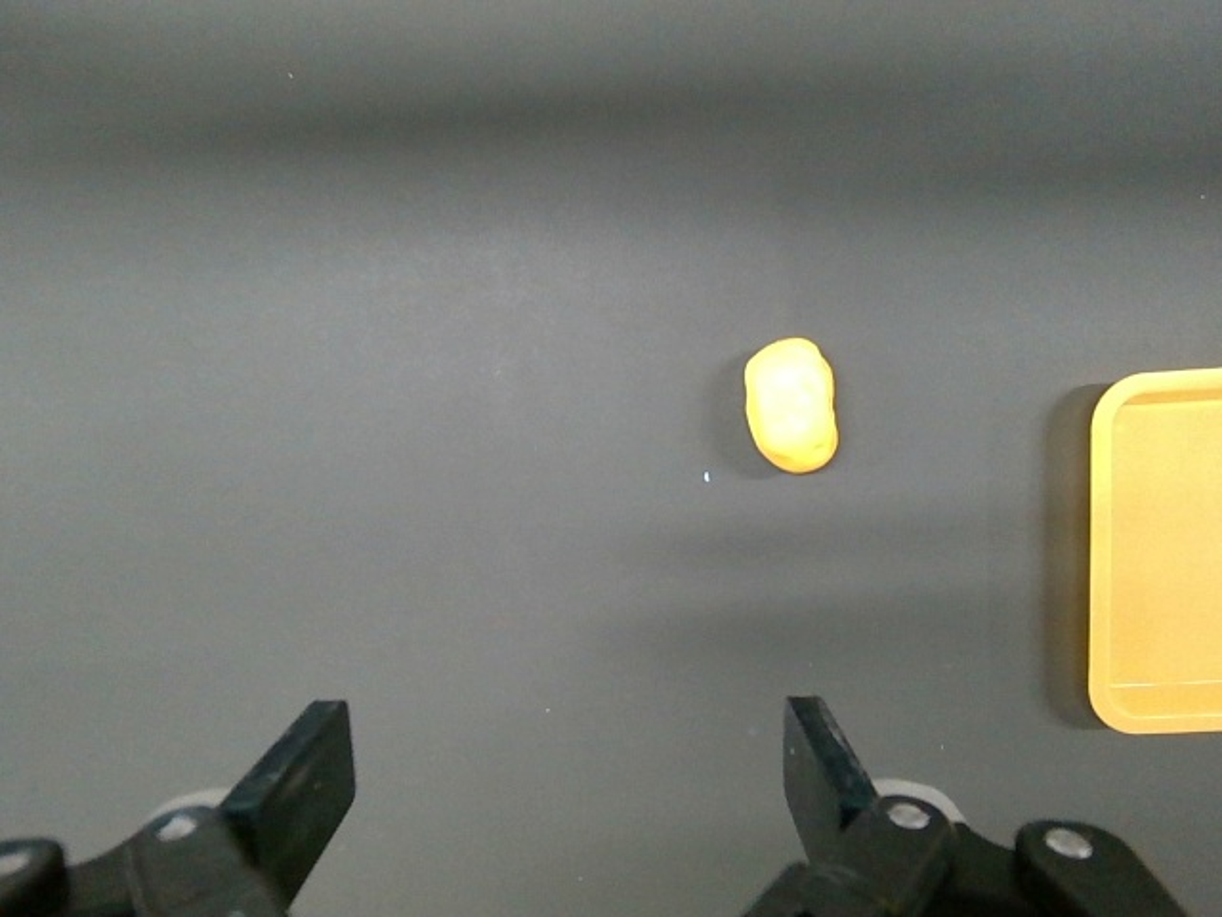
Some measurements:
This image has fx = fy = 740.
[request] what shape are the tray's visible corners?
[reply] The visible corners are rounded.
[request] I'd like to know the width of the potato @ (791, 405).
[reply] Roughly 62 millimeters.
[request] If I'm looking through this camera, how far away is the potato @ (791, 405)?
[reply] It's roughly 500 millimeters from the lens.
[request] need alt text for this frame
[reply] A yellow lump and a yellow-orange tray on a dark grey surface, with black gripper fingers in front.
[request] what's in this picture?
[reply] It shows a small yellow lumpy object on a plain grey surface, part of a yellow-orange tray at the right edge, and two black gripper fingers at the bottom.
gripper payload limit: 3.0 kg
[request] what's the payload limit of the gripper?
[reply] The gripper's payload limit is 3.0 kg.
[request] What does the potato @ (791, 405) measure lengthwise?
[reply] around 95 millimeters
